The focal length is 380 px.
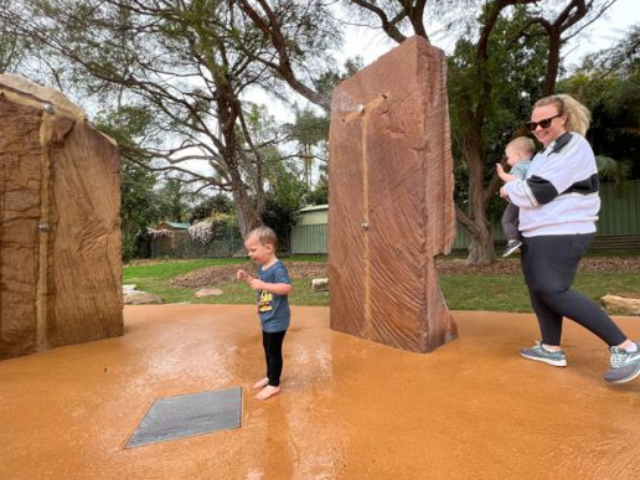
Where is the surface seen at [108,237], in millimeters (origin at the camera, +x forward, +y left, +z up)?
(3364, 1830, 19)

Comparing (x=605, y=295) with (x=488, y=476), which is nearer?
(x=488, y=476)

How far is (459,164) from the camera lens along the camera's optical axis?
12.4 metres

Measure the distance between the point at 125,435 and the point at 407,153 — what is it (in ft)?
7.66

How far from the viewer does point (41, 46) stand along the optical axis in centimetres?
786

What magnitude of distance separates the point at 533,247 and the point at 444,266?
714 centimetres

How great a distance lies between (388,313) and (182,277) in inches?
308

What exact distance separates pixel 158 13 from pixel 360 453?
26.2ft

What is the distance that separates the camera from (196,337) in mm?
3316

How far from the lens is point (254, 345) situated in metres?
3.00

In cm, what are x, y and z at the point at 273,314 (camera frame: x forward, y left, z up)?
(209, 25, -41)

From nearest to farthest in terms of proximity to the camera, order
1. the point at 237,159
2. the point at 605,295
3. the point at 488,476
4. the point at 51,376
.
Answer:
the point at 488,476
the point at 51,376
the point at 605,295
the point at 237,159

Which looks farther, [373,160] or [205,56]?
[205,56]

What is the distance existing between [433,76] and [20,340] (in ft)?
11.9

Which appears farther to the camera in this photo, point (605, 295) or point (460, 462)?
point (605, 295)

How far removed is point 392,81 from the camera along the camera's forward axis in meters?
2.87

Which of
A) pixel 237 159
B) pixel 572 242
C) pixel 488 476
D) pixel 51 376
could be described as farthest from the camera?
pixel 237 159

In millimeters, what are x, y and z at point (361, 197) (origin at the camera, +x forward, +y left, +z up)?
(3151, -354, 352)

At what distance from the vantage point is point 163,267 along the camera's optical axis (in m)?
12.3

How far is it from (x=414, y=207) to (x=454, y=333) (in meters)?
1.08

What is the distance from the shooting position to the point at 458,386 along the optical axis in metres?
1.97

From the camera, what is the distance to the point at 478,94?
23.7 ft

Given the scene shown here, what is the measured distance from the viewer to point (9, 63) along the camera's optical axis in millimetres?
8397
